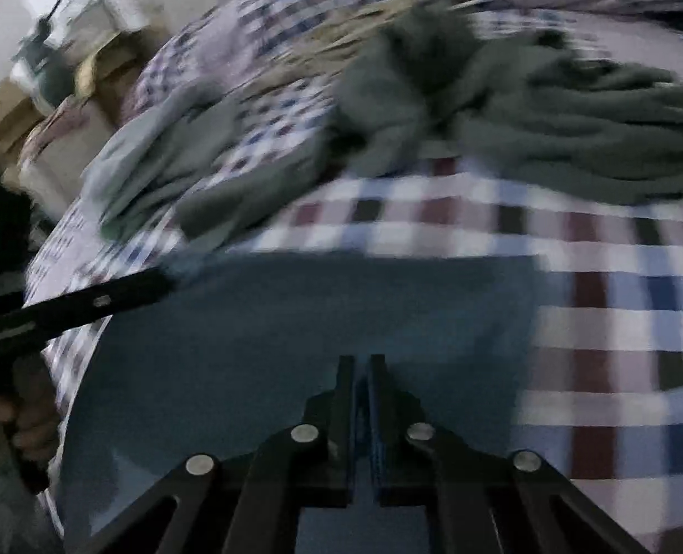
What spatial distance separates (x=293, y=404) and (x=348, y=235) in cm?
12.1

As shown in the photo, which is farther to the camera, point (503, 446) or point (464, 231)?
point (464, 231)

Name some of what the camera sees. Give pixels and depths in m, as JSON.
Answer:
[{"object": "blue garment", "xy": [312, 326], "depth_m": 0.168}, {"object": "grey-green garment", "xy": [534, 115], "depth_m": 0.172}]

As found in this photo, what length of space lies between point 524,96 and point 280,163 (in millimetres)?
200

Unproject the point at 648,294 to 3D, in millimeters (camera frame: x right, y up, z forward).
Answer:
(169, -10, 132)

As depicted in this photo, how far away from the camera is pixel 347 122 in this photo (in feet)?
0.84

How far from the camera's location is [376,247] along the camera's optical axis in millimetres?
213

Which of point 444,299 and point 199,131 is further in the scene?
point 199,131

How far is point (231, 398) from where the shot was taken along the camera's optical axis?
163 millimetres

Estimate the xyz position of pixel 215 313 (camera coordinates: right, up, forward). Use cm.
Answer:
(-8.0, -2.3, 20.5)

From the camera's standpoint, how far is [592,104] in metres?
0.14

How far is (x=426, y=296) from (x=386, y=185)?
118mm

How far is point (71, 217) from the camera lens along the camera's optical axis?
0.70 metres

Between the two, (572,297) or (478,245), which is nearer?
(572,297)

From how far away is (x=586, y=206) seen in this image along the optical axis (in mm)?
180

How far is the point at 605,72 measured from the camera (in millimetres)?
149

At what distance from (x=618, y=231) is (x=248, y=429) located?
242mm

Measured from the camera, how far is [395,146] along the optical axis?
0.769ft
